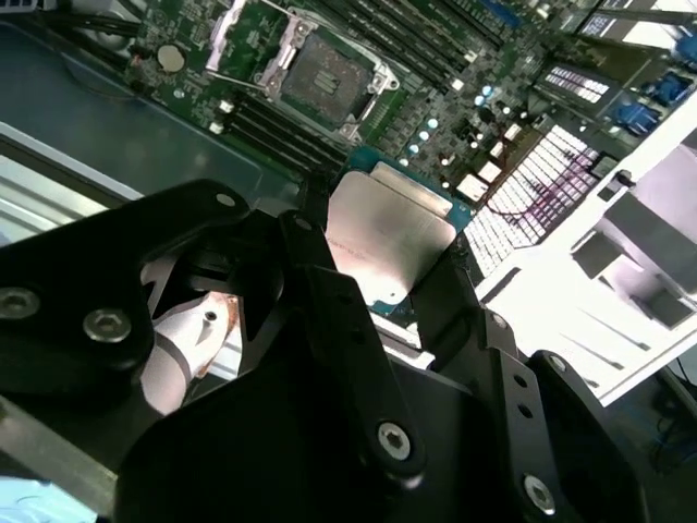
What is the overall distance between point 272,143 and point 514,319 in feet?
1.118

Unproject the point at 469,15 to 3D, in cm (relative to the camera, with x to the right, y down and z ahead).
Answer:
(9.2, -18.2, 31.9)

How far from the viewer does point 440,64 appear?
34.1 centimetres

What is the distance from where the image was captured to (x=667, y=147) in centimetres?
22.6

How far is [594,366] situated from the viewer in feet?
1.807

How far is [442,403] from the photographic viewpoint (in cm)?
8.3

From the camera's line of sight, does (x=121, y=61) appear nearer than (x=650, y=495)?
No

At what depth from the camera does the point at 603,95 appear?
0.263 meters

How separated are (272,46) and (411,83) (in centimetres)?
11.4

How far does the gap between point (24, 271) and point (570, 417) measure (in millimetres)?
110

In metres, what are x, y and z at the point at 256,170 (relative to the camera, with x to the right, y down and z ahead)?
(-0.079, -0.078, 0.381)

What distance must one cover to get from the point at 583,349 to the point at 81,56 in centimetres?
61.1

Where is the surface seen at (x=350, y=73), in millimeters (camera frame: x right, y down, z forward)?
(3, -149, 346)

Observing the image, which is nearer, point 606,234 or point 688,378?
point 606,234

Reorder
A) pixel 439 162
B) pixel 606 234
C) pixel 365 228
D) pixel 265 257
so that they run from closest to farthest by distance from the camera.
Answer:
pixel 265 257 < pixel 365 228 < pixel 439 162 < pixel 606 234

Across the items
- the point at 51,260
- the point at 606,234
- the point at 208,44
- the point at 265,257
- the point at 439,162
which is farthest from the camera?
the point at 606,234

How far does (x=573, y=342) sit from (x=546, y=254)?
326mm

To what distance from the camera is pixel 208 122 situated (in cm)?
36.4

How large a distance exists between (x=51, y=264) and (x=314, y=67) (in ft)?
1.038

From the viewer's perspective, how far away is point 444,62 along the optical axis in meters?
0.340

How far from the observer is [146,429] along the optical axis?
61mm

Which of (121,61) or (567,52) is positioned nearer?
(567,52)

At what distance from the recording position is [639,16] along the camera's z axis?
0.276 metres
